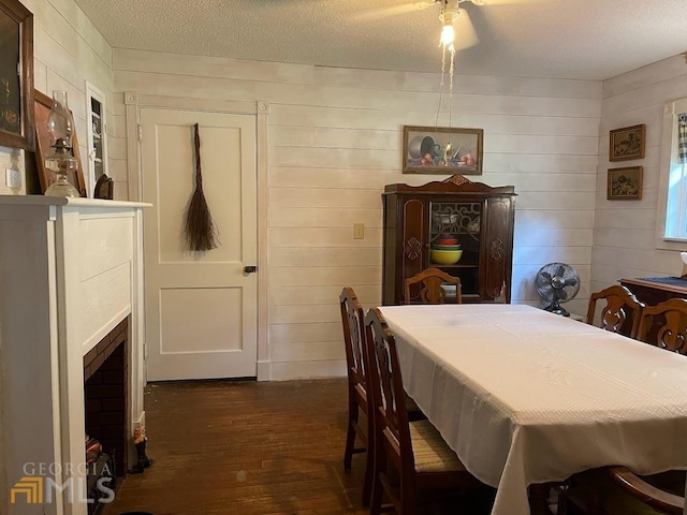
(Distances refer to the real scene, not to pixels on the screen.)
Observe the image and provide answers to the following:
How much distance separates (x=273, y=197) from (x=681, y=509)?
10.2 ft

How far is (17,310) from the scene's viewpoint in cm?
141

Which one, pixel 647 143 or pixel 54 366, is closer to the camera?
pixel 54 366

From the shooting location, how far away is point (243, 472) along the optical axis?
2.50 meters

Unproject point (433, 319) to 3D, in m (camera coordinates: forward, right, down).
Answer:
(2.50, 0.46, 0.31)

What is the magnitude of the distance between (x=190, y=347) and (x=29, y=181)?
6.49 ft

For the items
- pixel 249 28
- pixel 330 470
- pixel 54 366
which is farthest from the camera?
pixel 249 28

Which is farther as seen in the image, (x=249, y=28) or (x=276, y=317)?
(x=276, y=317)

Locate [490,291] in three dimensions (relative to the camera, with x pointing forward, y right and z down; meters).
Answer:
(3.66, 1.09, 0.25)

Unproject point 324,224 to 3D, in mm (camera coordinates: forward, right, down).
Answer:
(3826, -146, -254)

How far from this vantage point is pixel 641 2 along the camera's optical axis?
2574 millimetres

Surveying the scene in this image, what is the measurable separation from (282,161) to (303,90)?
0.55 m

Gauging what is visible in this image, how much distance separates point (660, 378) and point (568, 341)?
46 cm

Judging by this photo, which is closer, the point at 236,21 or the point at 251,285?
the point at 236,21

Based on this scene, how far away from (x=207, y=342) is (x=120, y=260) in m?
1.65

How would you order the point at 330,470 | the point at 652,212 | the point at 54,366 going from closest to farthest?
1. the point at 54,366
2. the point at 330,470
3. the point at 652,212

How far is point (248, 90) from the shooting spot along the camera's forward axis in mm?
3639

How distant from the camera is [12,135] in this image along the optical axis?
5.88 ft

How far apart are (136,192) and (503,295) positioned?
2791mm

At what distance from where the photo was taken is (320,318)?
12.8 feet

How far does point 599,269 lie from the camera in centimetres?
416

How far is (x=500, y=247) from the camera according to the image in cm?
366

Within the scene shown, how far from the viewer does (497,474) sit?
1425mm
